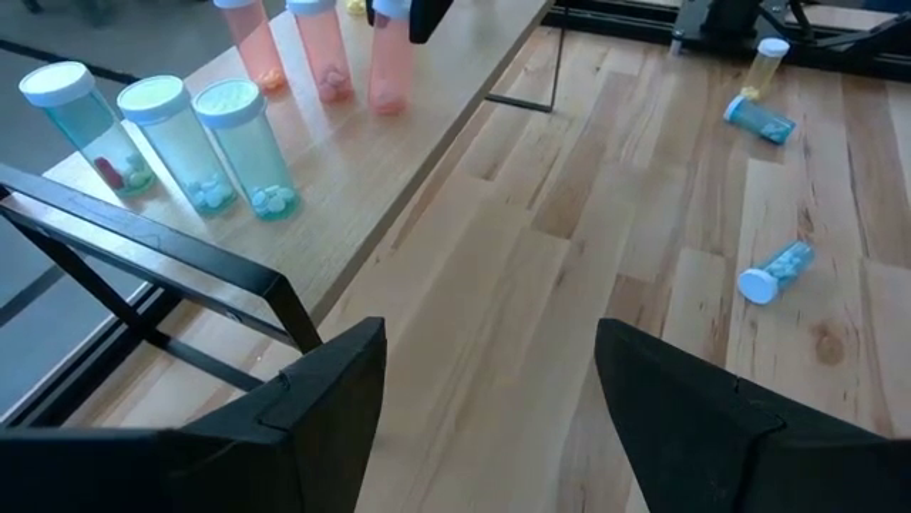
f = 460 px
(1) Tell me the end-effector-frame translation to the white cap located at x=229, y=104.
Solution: left by 10.6 centimeters, up by 5.1 centimeters, forward by 10.5 centimeters
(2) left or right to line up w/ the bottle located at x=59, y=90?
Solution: left
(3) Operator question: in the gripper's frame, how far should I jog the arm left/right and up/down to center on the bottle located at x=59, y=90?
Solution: left by 18.2 centimeters, up by 5.7 centimeters
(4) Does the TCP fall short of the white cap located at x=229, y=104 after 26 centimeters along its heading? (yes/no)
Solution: no
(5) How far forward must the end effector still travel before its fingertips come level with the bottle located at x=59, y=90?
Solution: ~11.2 centimeters
